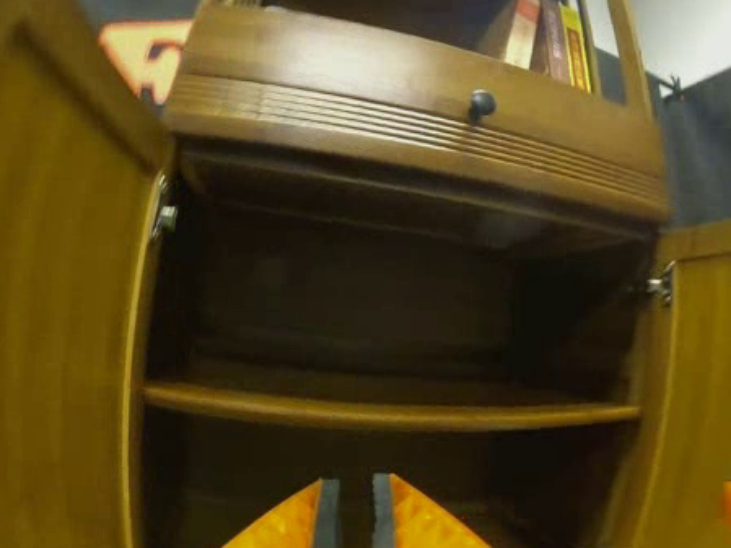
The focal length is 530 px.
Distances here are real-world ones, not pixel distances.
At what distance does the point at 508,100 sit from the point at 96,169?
0.359m

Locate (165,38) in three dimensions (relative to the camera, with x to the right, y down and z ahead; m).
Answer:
(-0.413, -0.550, 0.913)

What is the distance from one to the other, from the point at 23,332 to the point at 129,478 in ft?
0.675

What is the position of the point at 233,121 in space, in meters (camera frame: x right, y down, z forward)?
(-0.104, -0.137, 0.385)

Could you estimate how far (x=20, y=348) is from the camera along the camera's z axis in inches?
9.34

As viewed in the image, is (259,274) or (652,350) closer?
(652,350)

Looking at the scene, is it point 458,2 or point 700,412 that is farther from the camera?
point 458,2

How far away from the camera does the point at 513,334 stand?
806 millimetres

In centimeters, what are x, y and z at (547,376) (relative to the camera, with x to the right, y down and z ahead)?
(26.0, 16.8, 69.8)

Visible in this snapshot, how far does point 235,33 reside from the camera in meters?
0.395

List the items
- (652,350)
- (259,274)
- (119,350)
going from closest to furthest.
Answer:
(119,350)
(652,350)
(259,274)

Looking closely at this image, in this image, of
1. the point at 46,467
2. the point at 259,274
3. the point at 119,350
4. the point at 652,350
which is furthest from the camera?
the point at 259,274

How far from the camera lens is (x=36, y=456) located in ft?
0.814

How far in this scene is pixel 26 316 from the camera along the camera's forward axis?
0.244 metres

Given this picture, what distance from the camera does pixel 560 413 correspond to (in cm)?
47.2

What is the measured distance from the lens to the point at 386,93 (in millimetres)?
411

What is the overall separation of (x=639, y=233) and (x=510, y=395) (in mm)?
269

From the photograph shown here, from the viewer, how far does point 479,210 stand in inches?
19.31

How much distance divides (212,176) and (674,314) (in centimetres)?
50.9

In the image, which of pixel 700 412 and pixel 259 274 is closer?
pixel 700 412

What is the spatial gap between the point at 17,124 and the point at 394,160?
280 millimetres

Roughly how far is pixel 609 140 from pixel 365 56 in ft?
0.896

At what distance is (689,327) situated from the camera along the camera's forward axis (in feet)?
1.572
